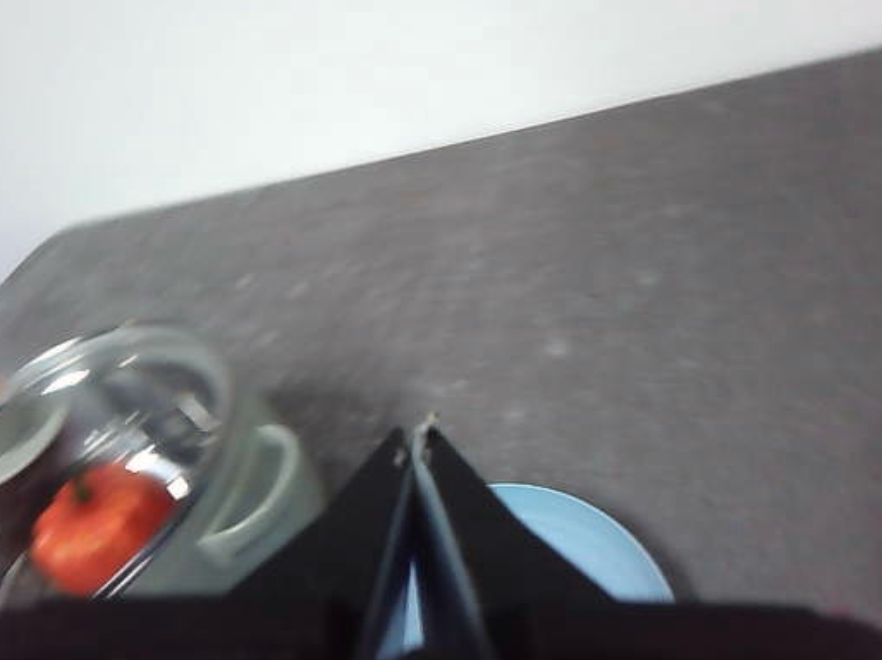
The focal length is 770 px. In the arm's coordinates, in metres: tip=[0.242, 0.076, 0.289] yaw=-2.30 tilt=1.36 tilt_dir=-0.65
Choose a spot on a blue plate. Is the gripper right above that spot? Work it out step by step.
Blue plate: at (604, 550)
Spot straight below the gripper: below the picture
Offset right in the picture ≈ 0.018 m
Offset up in the picture ≈ 0.165 m
Picture right, in the arm's axes = (cos(yaw), sin(yaw)) = (cos(-2.30), sin(-2.30)) = (-0.666, -0.746)
Picture up, in the arm's axes = (-sin(yaw), cos(yaw)) = (0.746, -0.666)
Move = offset right × picture right + offset up × picture up = 0.018 × (-0.666, -0.746) + 0.165 × (0.746, -0.666) = (0.111, -0.123) m
New position = tip + move = (0.242, 0.076) + (0.111, -0.123) = (0.353, -0.047) m
Length of the move = √(0.111² + (-0.123)²) = 0.166 m
Lined up (within 0.02 m)? 0.166 ≥ 0.02, so no
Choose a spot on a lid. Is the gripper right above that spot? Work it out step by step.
Lid: at (119, 403)
Spot straight below the gripper: below the picture
Offset right in the picture ≈ -0.260 m
Offset up in the picture ≈ 0.283 m
Picture right, in the arm's axes = (cos(yaw), sin(yaw)) = (cos(-2.30), sin(-2.30)) = (-0.666, -0.746)
Picture up, in the arm's axes = (-sin(yaw), cos(yaw)) = (0.746, -0.666)
Move = offset right × picture right + offset up × picture up = -0.260 × (-0.666, -0.746) + 0.283 × (0.746, -0.666) = (0.384, 0.005) m
New position = tip + move = (0.242, 0.076) + (0.384, 0.005) = (0.626, 0.081) m
Length of the move = √(0.384² + 0.005²) = 0.384 m
Lined up (within 0.02 m)? 0.384 ≥ 0.02, so no
